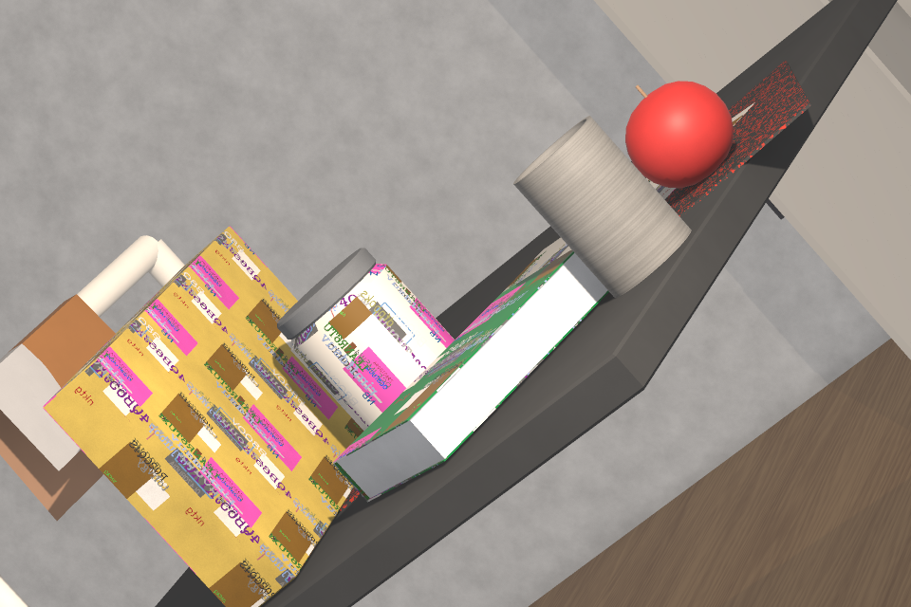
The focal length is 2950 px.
Depth reading at the mug at <603, 207>? -> The mug at <603, 207> sits about 1.85 m away.
Find the depth of the box at <215, 425>. -> Approximately 1.95 m.
how much further is the spot at pixel <503, 193> than the book at <471, 377> from the cam -> 3.44 m.
Camera-to-jar at <363, 336> range? -> Its depth is about 2.00 m.
